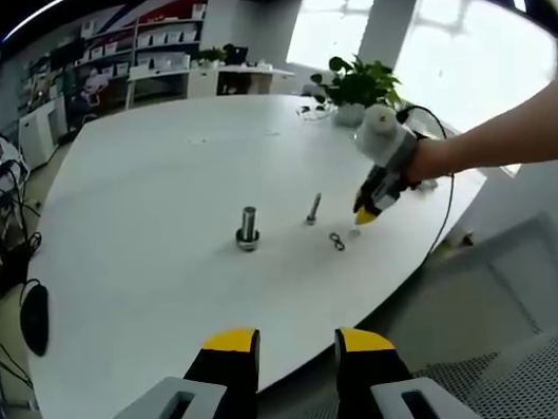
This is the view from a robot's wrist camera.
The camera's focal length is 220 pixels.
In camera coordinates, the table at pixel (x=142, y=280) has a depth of 26 centimeters.
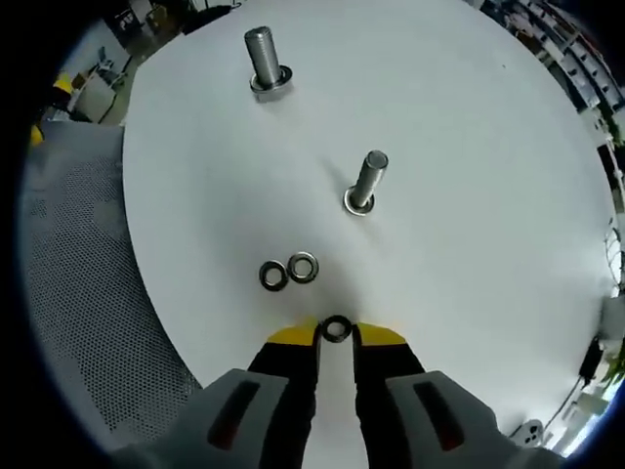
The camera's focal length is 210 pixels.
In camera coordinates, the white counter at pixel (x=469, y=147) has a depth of 14 centimeters.
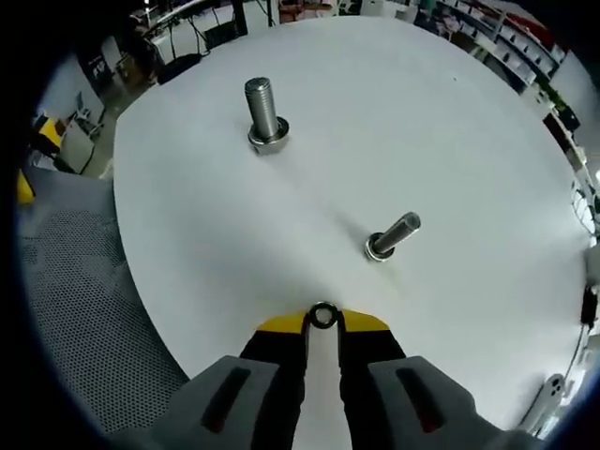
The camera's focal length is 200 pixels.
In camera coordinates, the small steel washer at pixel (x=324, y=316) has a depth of 13 centimeters.
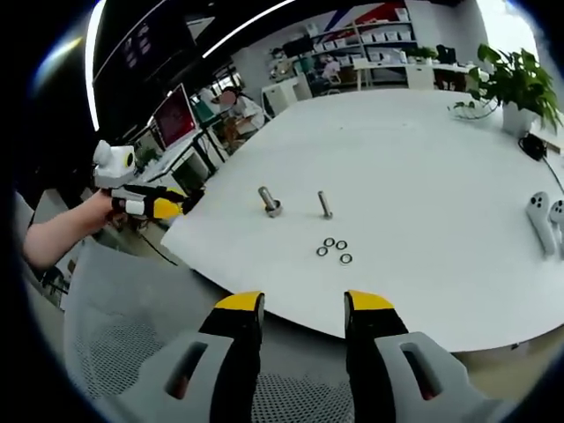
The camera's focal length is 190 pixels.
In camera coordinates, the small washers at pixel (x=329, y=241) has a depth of 31 centimeters.
